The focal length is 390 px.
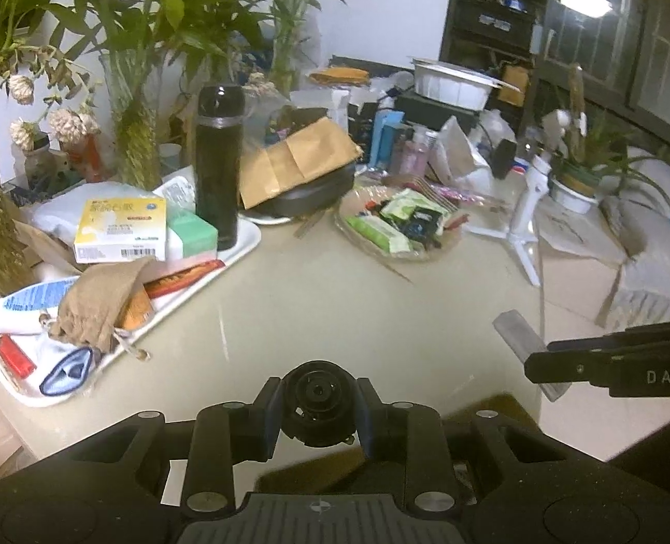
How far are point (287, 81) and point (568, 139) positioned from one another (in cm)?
63.0

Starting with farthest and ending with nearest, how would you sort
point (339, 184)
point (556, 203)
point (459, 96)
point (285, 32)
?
point (556, 203) → point (459, 96) → point (285, 32) → point (339, 184)

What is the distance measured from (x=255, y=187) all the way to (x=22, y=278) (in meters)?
0.371

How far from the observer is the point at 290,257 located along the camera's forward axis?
574 mm

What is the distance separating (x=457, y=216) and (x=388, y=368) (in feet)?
1.298

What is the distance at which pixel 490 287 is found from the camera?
0.591m

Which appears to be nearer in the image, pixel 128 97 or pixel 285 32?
pixel 128 97

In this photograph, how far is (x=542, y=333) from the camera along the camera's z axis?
524 mm

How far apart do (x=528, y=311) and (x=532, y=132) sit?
39.11 inches

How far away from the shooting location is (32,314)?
13.10 inches

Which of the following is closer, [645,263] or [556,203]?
[645,263]

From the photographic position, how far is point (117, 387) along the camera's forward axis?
33.8cm

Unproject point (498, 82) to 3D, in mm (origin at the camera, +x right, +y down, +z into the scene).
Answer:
(439, -512, 874)

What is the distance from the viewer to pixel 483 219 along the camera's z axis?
771 mm

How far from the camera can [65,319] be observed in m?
0.309

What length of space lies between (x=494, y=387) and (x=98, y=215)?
521mm

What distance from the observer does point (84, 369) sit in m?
0.296

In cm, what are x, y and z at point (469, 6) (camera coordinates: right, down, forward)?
(50.7, -99.7, 112.3)

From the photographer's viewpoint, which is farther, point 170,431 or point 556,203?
point 556,203

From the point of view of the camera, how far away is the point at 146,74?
43.9 cm

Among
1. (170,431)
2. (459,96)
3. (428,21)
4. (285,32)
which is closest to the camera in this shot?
(170,431)

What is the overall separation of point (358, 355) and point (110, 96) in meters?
0.484

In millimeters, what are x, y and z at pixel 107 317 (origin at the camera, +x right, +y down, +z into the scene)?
(-222, 41, 328)
